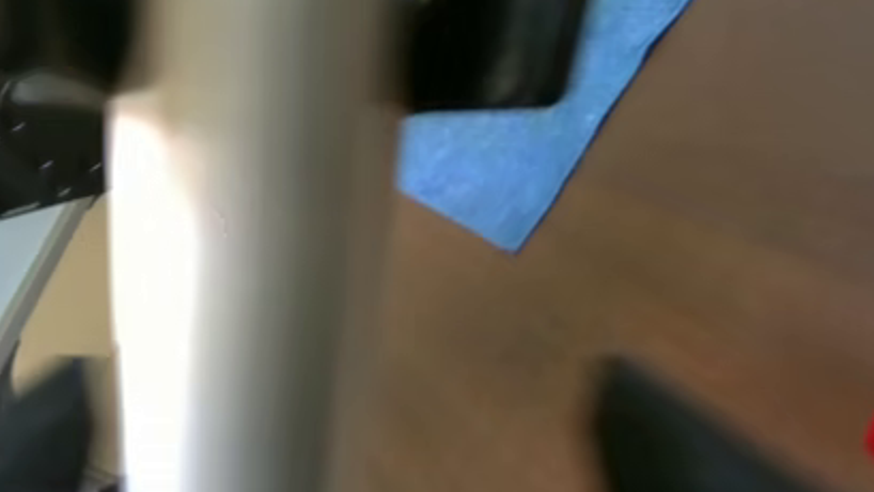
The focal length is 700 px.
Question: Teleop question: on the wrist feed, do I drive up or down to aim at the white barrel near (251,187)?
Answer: Up

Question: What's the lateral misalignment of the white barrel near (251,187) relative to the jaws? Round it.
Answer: Left by 1 centimeter

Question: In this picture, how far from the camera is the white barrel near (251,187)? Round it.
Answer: 7 centimeters

